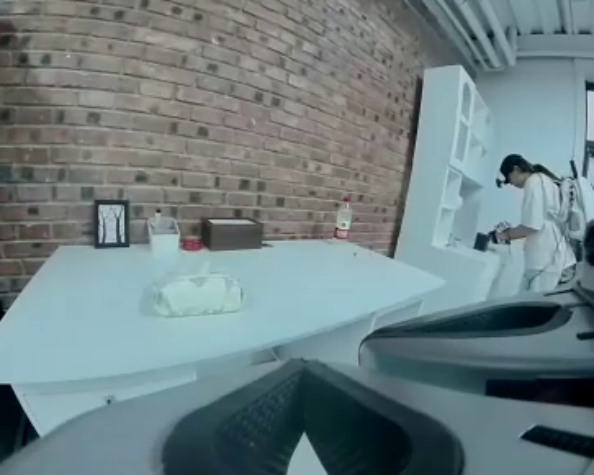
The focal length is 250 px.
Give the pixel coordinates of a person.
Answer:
(534, 223)

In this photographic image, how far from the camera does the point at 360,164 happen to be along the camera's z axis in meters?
1.287

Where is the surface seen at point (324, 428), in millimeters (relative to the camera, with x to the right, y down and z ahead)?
(11, 79, 86)

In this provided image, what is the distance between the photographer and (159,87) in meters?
0.670

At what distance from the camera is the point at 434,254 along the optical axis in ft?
4.527

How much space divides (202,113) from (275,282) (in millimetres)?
626

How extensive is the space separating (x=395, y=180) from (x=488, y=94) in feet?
5.644

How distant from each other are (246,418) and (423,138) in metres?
1.709

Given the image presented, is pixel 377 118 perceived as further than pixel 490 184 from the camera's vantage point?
No

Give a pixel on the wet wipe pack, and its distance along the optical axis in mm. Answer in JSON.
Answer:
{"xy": [198, 295], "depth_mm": 421}

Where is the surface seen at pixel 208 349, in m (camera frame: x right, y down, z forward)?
(-0.138, 0.174, 0.353)

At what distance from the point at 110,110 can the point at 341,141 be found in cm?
97.3

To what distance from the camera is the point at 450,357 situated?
6.9 centimetres

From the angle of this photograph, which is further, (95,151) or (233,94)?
(233,94)

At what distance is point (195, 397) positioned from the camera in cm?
7.2

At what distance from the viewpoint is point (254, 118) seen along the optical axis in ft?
2.917

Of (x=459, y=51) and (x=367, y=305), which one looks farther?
(x=459, y=51)

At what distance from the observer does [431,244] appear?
139.5 cm

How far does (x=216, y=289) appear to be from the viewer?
43.6 cm
